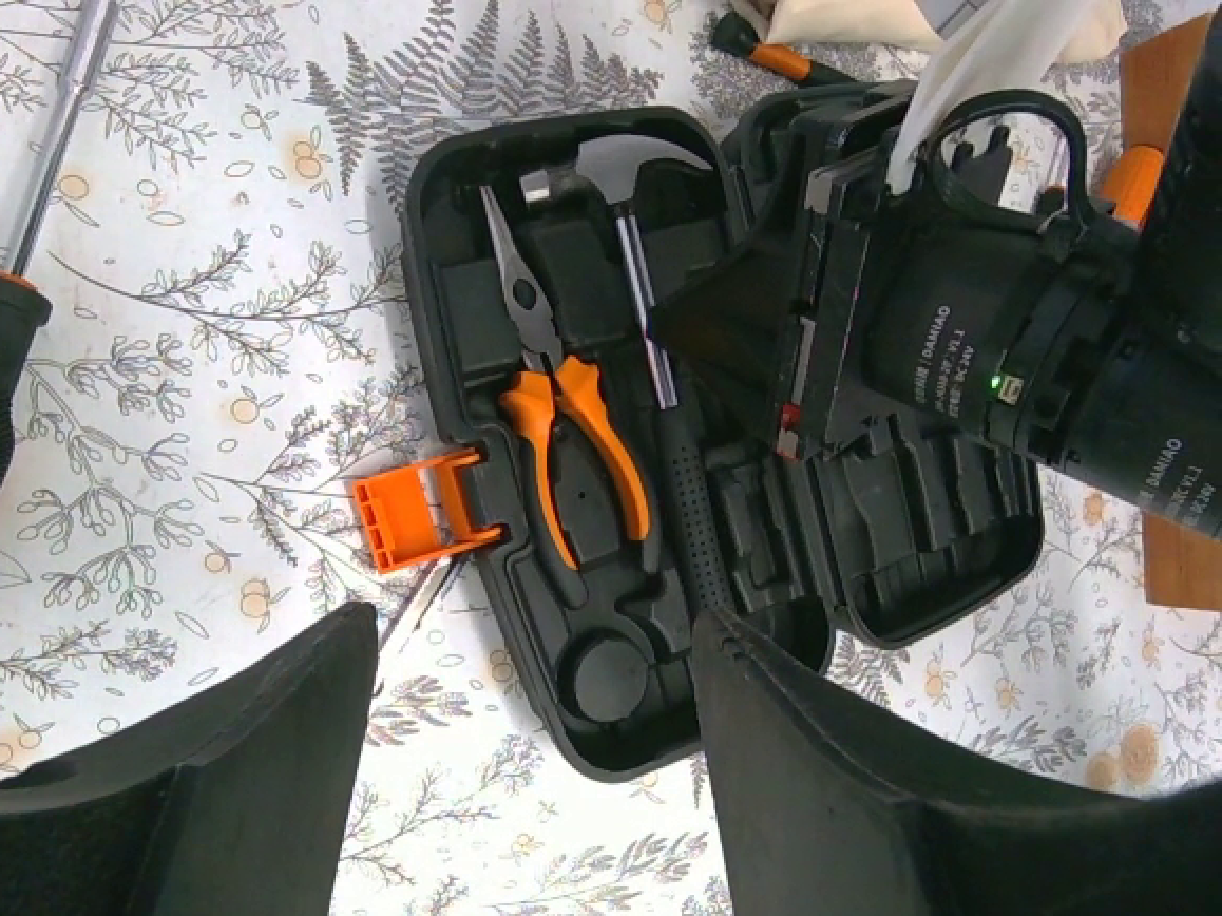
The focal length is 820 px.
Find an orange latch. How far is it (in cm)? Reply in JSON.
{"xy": [404, 537], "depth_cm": 30.6}
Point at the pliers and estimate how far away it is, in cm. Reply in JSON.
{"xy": [558, 378], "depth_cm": 31.4}
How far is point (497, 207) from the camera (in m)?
0.31
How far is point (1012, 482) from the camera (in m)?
0.42
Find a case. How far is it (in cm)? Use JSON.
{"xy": [887, 539], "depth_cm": 40.0}
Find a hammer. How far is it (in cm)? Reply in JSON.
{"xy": [611, 159], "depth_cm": 31.3}
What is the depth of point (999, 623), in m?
0.46
